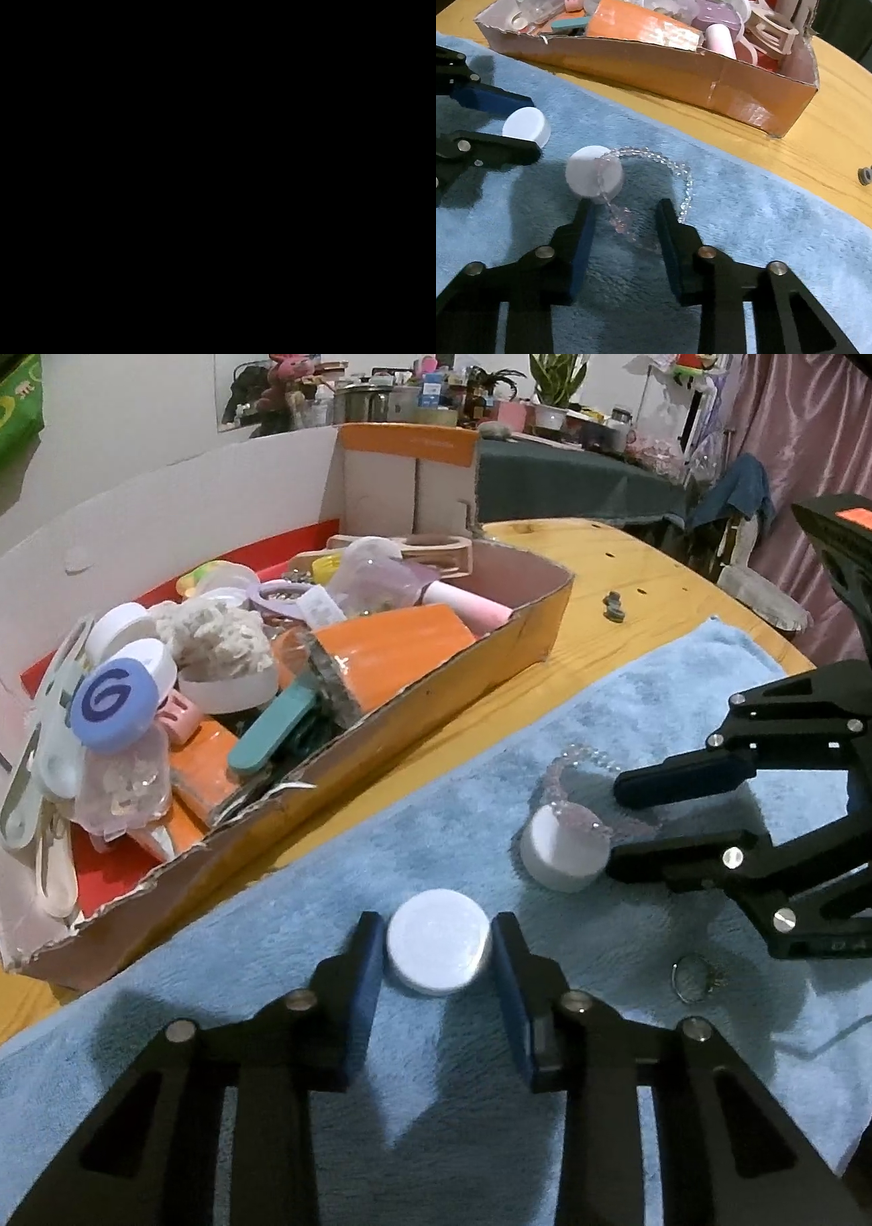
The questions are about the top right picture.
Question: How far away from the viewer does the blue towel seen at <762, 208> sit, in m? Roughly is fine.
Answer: 0.13

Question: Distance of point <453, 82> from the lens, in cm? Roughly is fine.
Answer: 10

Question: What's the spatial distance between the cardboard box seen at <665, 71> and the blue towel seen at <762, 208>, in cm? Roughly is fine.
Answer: 10

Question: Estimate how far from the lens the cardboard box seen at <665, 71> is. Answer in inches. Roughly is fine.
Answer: 5

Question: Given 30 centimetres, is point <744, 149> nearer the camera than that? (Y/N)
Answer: Y.

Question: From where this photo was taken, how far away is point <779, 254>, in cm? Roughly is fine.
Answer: 12

